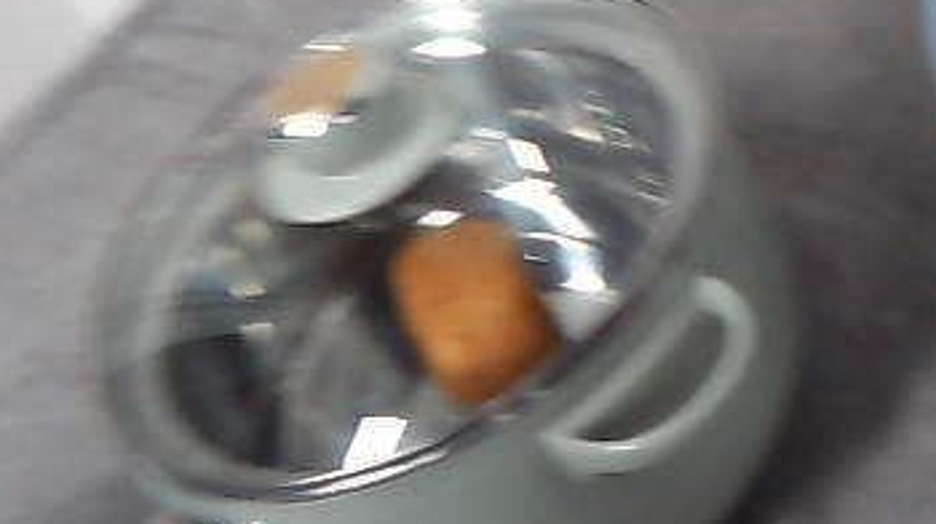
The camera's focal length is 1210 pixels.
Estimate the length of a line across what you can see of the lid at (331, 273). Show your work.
Actual size ≈ 23.6 cm
Endpoints: (111, 401), (694, 63)
Apparent size = √((694 - 111)² + (401 - 63)²) = 674 px
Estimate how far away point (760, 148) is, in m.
0.582
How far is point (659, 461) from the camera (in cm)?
37.3
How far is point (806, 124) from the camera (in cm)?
58.2
